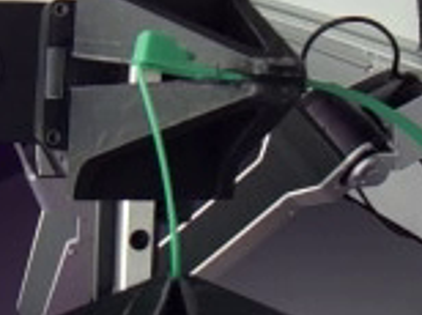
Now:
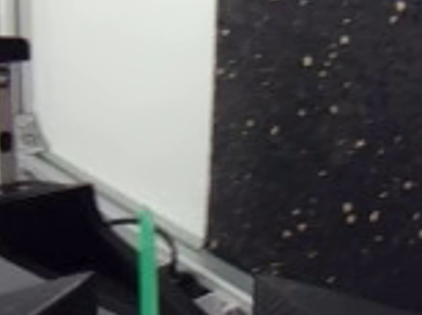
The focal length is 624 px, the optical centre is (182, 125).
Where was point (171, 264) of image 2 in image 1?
[393, 68]
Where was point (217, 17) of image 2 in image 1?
out of view
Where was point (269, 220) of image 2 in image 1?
out of view
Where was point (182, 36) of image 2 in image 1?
out of view
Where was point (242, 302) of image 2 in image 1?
out of view
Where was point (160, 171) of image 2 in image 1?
out of view
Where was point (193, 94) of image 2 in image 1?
out of view
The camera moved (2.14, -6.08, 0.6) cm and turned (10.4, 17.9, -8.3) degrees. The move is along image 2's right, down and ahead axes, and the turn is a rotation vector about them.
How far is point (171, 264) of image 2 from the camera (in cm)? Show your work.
Same point in image 1: (393, 68)
Lens distortion: too large to triangulate
Estimated depth ≈ 54.3 cm
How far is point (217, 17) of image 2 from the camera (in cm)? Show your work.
Same point in image 1: out of view, so can't triangulate
Estimated depth ≈ 49.0 cm
